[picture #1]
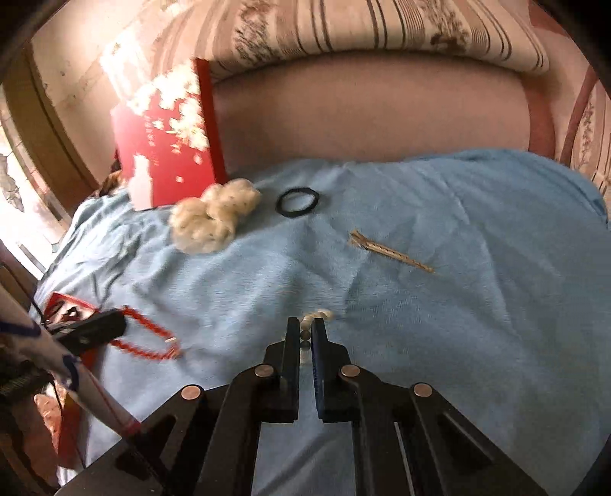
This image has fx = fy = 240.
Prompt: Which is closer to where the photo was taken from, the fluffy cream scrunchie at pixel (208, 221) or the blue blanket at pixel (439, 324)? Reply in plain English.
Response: The blue blanket is closer to the camera.

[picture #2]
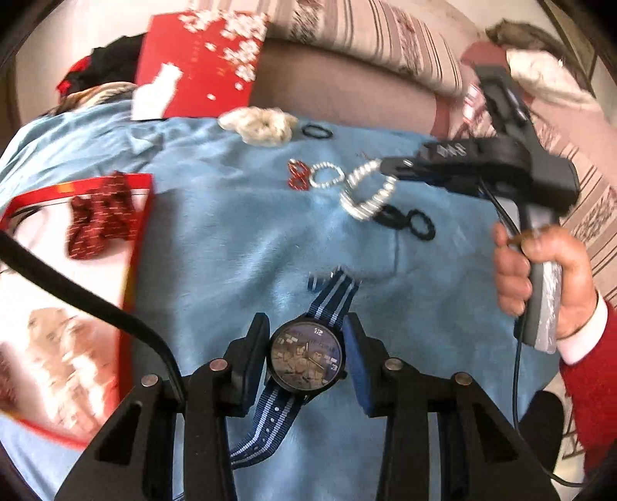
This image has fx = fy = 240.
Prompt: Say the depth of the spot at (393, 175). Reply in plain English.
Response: I'd estimate 8.2in.

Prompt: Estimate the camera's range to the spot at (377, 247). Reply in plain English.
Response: It's roughly 10.6in from the lens.

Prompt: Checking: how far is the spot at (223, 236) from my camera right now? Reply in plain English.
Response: Depth: 8.5in.

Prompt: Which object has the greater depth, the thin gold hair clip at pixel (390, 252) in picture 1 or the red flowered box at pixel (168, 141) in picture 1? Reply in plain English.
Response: The red flowered box is farther.

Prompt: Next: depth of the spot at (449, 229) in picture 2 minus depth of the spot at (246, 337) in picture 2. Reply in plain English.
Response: It's 9.4in deeper.

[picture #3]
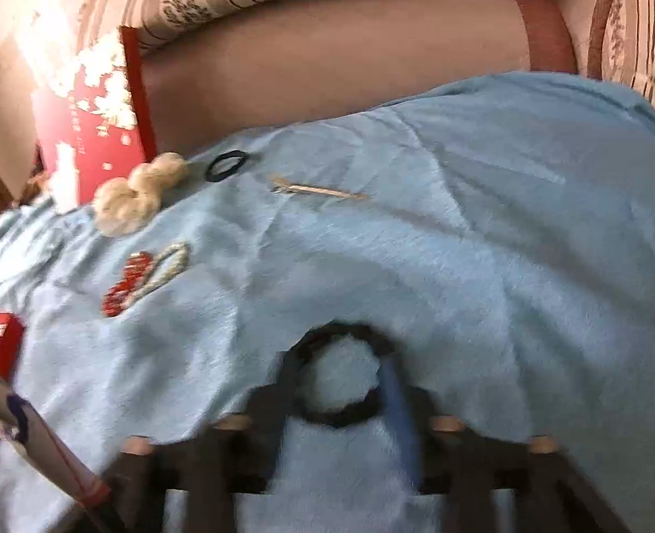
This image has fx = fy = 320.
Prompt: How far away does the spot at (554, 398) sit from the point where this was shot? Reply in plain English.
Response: 4.2in, roughly.

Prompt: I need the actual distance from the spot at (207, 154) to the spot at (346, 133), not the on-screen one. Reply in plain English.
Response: That's roughly 7.2in.

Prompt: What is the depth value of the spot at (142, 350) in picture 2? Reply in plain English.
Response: That's 5.3in.

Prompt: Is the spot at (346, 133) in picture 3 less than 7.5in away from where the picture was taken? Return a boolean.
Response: false

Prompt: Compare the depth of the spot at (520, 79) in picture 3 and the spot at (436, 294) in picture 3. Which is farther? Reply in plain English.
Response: Looks like the spot at (520, 79) in picture 3.

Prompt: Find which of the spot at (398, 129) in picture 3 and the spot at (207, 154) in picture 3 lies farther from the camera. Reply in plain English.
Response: That would be the spot at (207, 154) in picture 3.

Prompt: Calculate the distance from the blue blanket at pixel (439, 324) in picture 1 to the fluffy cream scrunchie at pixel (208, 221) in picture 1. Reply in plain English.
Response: Around 10.3in, point to point.

